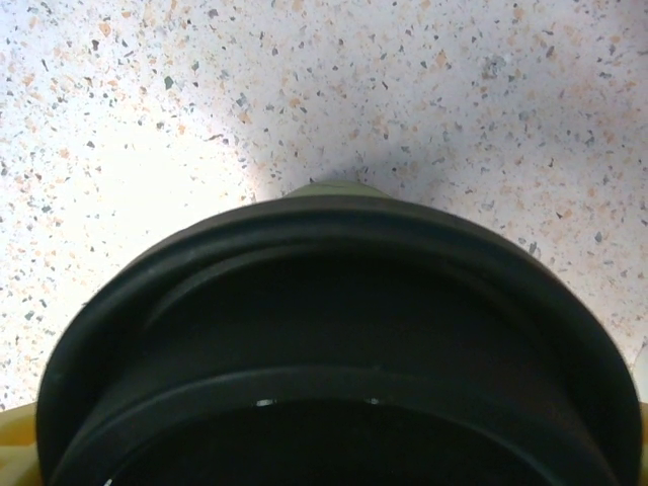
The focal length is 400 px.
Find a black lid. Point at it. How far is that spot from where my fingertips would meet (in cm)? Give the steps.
Where the fingertips would meet: pixel (331, 394), depth ≈ 9.3 cm
Black lid: pixel (334, 335), depth ≈ 4.6 cm
Forward = object depth - fingertip depth = 4.6 - 9.3 = -4.7 cm
Right of the fingertips ≈ 0.0 cm
Down from the fingertips ≈ -2.4 cm
Straight-line distance = sqrt(forward^2 + right^2 + down^2) = sqrt((-4.7)^2 + 0.0^2 + (-2.4)^2) = 5.3 cm
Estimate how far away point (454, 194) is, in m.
0.155
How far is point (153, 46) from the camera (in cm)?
14.0
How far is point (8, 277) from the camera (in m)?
0.172
